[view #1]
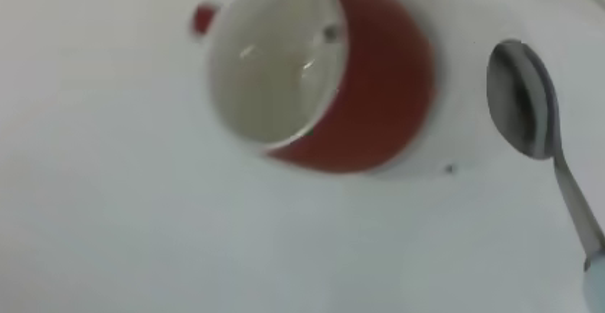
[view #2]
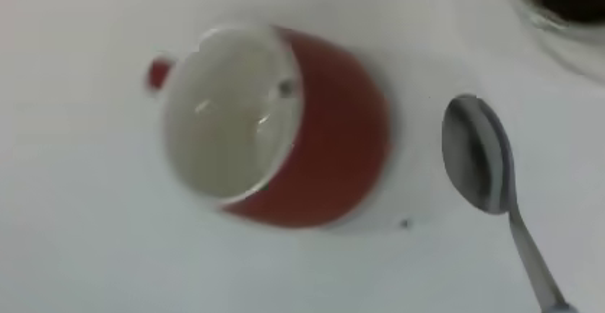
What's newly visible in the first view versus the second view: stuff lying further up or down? Down
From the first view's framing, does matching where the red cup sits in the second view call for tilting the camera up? Yes
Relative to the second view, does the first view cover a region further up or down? Down
